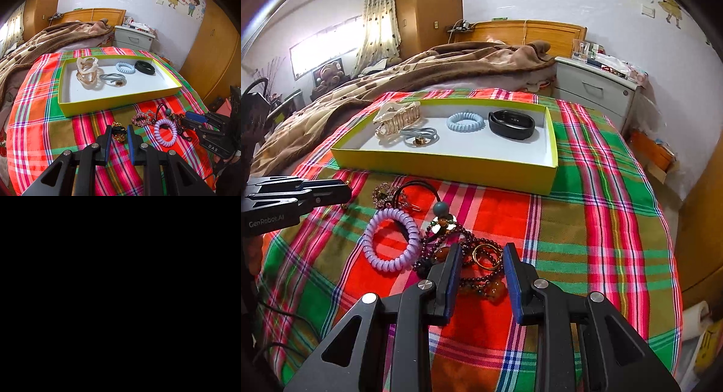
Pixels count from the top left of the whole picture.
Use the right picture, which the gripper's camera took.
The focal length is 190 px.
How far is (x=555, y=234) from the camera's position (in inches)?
5.50

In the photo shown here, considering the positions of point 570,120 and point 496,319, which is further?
point 570,120

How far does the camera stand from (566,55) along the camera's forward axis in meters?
0.853

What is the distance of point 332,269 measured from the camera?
0.372ft

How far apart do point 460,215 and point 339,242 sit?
120 mm

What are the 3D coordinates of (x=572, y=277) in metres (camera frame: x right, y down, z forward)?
(0.066, 0.059, 0.116)

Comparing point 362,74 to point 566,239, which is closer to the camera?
point 566,239

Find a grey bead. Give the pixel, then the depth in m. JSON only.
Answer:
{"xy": [440, 207], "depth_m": 0.144}

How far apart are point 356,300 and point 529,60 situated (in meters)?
0.982

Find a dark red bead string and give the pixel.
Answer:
(471, 244)

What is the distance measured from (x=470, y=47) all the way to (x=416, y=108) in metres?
1.304

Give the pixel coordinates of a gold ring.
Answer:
(487, 256)

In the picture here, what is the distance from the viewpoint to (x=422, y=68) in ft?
1.784

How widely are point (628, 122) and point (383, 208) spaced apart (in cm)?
99.7

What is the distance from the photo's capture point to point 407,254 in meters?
0.121

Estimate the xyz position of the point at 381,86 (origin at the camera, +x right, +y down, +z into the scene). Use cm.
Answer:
(-34.2, -37.9, 49.3)

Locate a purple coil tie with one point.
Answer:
(391, 244)

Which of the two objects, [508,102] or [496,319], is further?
[508,102]

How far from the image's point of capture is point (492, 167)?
157 millimetres

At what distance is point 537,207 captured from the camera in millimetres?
157

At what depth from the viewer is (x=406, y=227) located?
0.134m
